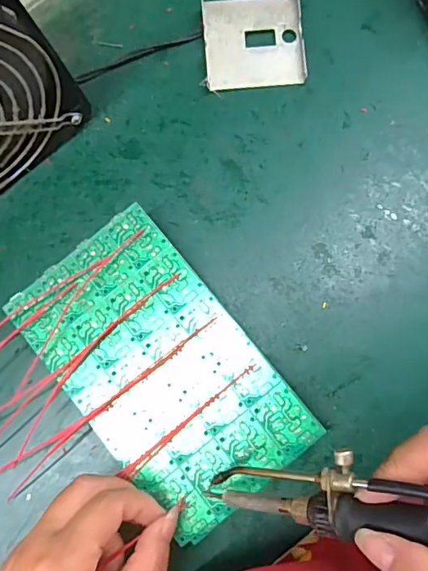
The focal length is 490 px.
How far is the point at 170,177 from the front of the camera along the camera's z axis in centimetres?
33.7

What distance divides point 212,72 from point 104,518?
0.938 feet

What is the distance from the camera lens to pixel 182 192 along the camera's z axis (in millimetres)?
334

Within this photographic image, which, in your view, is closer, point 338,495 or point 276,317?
point 338,495

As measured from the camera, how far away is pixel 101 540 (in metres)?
0.228

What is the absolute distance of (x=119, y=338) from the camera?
0.967ft

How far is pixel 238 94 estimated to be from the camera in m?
0.343

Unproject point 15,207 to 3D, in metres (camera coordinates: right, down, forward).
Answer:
(-0.136, -0.053, 0.347)

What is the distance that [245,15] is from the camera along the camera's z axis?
1.137 ft

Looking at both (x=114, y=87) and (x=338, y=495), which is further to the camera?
(x=114, y=87)

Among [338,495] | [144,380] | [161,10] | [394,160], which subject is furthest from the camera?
[161,10]

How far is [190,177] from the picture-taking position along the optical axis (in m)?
0.335

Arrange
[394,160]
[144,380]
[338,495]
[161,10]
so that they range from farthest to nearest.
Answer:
[161,10] > [394,160] > [144,380] > [338,495]

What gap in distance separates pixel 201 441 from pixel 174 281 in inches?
3.76

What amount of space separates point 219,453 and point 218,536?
0.206 ft

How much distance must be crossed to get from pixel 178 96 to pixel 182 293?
14.6cm

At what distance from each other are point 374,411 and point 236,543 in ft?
0.392

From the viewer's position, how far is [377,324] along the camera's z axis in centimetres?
30.8

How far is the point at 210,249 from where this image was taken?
327 mm

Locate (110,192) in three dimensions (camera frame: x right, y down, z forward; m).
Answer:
(-0.070, -0.063, 0.340)

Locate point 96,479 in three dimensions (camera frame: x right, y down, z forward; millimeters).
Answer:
(-61, 104, 261)

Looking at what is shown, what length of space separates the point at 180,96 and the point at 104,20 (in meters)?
0.083

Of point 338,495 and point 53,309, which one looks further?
point 53,309
